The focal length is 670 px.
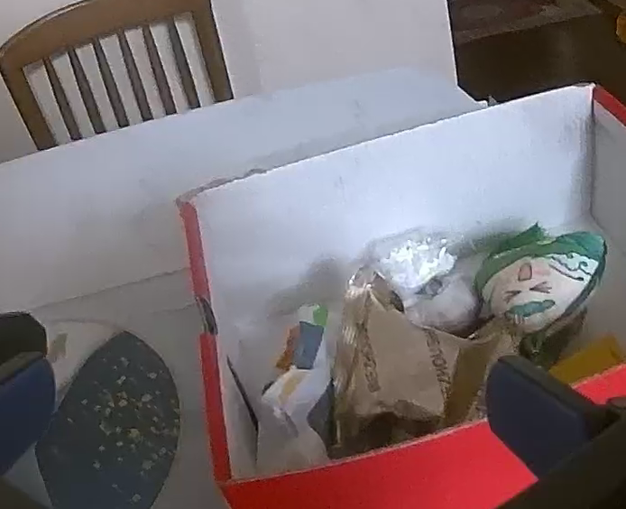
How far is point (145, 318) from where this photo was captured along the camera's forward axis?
488mm

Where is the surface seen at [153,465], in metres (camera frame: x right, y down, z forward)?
(-0.093, 0.126, 0.379)

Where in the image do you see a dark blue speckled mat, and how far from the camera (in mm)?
(109, 415), 418 mm

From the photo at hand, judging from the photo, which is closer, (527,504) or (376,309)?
(527,504)

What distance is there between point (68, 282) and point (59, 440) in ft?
0.57

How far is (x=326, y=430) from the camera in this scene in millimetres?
320

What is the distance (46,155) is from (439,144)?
51.7 centimetres

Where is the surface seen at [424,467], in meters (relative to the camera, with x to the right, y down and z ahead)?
(0.043, 0.081, 0.244)

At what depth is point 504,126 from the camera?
41.3 centimetres

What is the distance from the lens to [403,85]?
0.70m

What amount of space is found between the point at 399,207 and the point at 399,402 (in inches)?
6.14

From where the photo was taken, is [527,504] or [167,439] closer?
[527,504]

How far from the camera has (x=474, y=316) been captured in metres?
0.39

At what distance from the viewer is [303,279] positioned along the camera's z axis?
44.5 cm

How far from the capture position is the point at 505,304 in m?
0.35

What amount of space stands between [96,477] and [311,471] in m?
0.20

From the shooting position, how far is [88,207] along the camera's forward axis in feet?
2.07

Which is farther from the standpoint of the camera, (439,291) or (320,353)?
(439,291)
